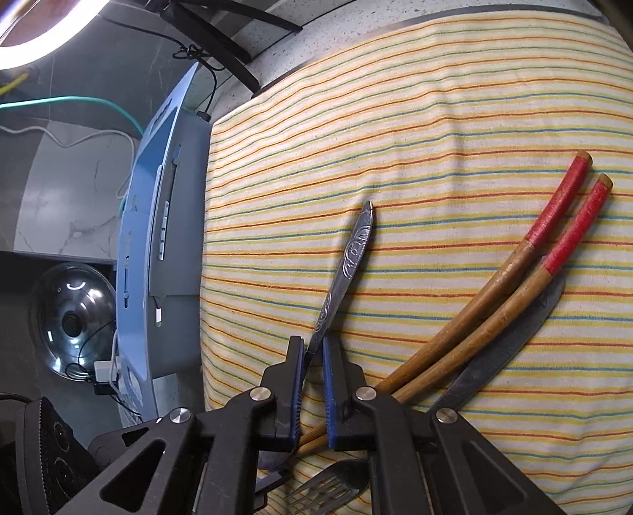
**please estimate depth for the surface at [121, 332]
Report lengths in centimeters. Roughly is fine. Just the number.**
26

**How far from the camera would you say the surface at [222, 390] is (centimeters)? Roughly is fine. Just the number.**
16

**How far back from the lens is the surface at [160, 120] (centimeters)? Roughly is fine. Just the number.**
24

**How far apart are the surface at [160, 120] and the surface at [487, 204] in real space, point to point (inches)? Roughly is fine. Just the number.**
13

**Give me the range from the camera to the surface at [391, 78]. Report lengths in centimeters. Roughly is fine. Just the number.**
11

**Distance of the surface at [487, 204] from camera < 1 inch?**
no

